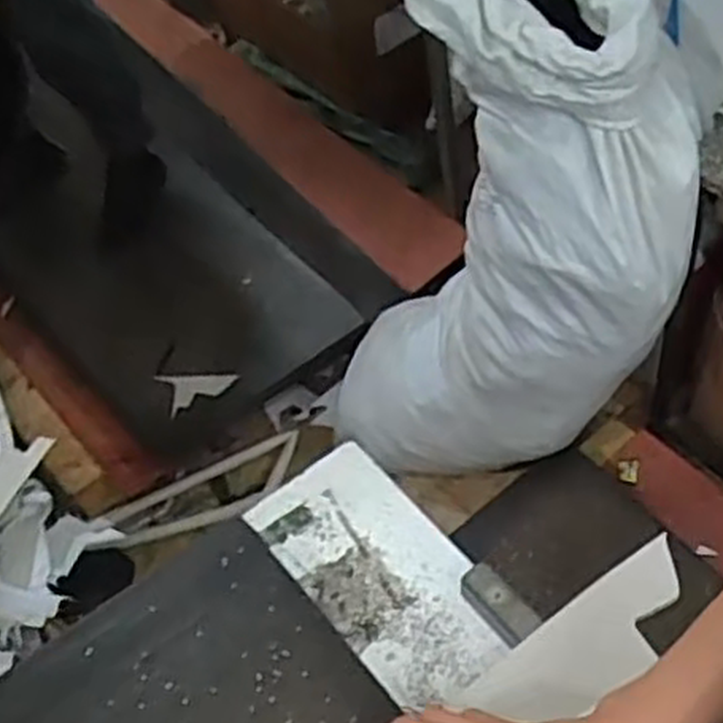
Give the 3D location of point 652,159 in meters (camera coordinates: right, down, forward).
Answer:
(0.383, -0.264, 1.205)

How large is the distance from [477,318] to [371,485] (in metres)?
0.723

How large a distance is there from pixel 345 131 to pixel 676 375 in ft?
3.273

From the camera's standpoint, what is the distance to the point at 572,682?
1.960 feet

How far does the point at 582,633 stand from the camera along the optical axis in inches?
24.28

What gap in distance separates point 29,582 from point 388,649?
2.417 feet

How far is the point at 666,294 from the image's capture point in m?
1.278

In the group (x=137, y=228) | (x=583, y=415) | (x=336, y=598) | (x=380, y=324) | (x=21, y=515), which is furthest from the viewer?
(x=137, y=228)

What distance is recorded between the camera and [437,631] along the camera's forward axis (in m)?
0.665

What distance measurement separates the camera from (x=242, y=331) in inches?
76.13

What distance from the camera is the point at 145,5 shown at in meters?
2.510

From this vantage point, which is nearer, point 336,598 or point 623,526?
point 336,598

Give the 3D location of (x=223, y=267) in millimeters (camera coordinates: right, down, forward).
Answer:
(-268, -184, 1984)

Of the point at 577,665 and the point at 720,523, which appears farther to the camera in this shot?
the point at 720,523

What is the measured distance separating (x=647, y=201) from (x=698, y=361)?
603mm

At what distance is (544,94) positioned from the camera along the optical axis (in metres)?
1.134

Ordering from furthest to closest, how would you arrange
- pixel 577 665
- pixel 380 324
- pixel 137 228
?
pixel 137 228 → pixel 380 324 → pixel 577 665

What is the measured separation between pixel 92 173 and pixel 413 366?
0.840m

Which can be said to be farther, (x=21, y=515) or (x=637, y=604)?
(x=21, y=515)

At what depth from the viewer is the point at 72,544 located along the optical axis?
133.2cm

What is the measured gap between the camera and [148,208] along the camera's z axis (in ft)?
6.759

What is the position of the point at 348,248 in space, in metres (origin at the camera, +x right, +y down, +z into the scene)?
(-0.017, -0.230, 1.991)

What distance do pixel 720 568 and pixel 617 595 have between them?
97.1 cm
